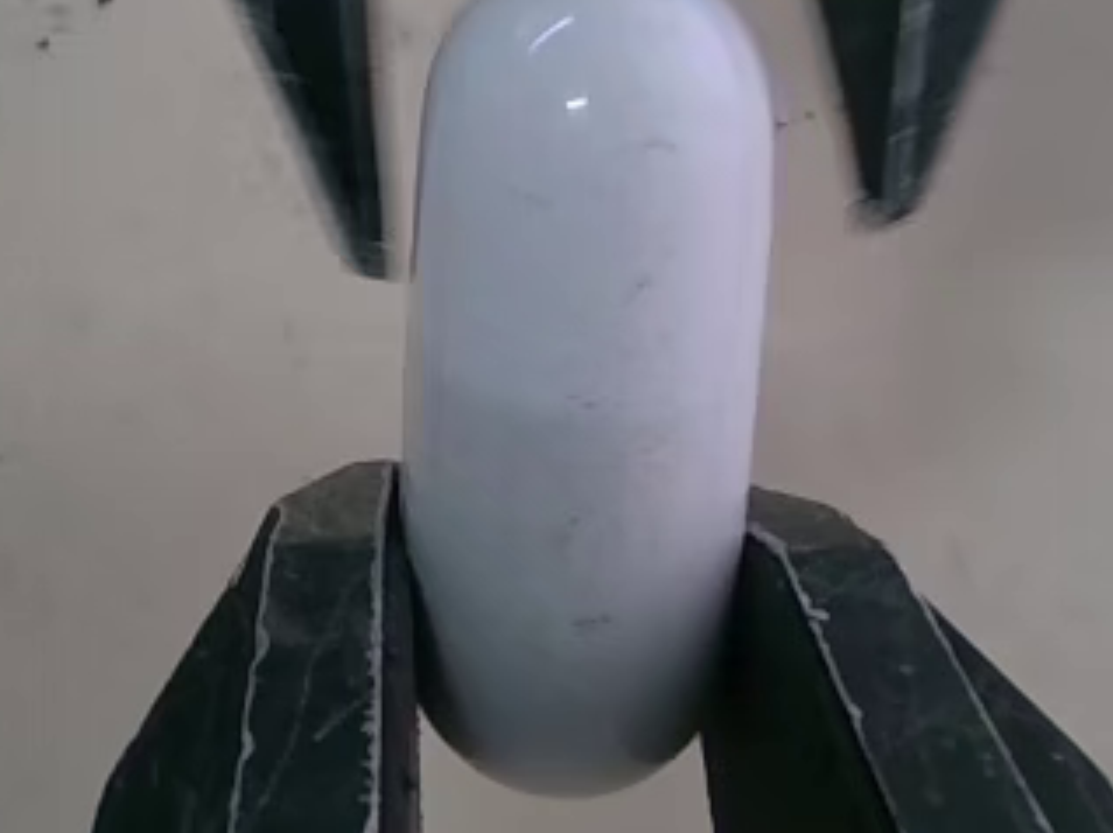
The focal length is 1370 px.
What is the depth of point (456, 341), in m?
0.075
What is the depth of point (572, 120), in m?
0.072
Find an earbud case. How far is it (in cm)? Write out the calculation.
Pixel: (589, 281)
Edges: (407, 355), (756, 378)
Size in pixels = sqrt((756 - 407)^2 + (378 - 355)^2) = 350 px
True size ≈ 2.0 cm
Distance = focal length * true size / size in pixels = 1370 * 2.0 / 350 = 7.8 cm
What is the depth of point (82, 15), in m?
0.167
